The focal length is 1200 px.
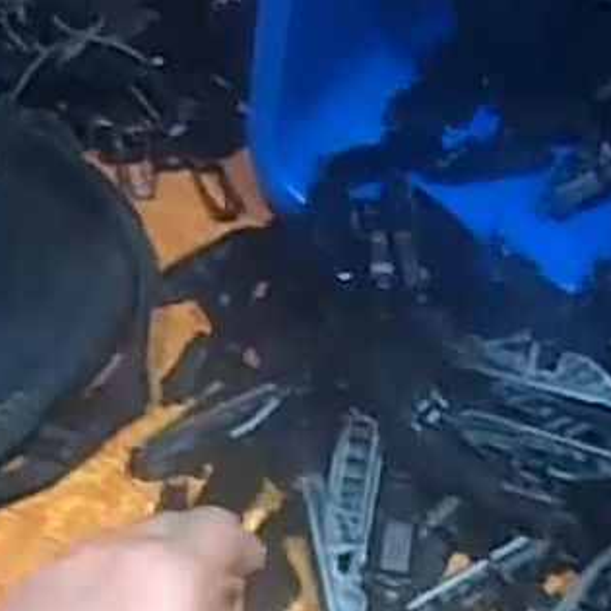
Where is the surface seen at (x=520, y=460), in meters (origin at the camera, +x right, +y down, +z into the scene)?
(0.083, 0.060, 0.467)

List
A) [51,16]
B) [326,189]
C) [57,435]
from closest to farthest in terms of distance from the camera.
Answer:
1. [57,435]
2. [326,189]
3. [51,16]

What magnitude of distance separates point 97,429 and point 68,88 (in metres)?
0.238

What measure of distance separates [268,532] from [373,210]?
18.8 cm

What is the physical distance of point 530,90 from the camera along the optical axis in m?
0.756

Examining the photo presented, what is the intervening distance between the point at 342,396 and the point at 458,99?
10.98 inches

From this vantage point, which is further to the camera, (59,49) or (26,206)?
(59,49)

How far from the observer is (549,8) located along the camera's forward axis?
2.619 ft

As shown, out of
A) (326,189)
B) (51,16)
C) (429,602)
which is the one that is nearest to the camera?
(429,602)

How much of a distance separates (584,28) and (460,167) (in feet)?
0.580

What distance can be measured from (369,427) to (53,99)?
292mm

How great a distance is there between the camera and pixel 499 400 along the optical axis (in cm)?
48.9

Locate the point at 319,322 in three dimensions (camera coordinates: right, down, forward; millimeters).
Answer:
(6, 8, 556)

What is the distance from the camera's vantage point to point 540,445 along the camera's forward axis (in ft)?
1.535

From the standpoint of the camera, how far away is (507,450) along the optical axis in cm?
46.7

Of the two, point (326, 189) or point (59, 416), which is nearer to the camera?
point (59, 416)

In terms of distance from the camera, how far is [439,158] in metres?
0.663

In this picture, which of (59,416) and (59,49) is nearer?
(59,416)

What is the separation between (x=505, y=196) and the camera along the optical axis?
64.7 cm

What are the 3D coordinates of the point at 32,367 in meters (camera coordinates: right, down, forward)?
(-0.117, 0.026, 0.509)

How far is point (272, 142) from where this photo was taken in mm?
631

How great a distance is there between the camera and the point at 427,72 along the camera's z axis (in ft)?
2.508

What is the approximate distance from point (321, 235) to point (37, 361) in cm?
16.3
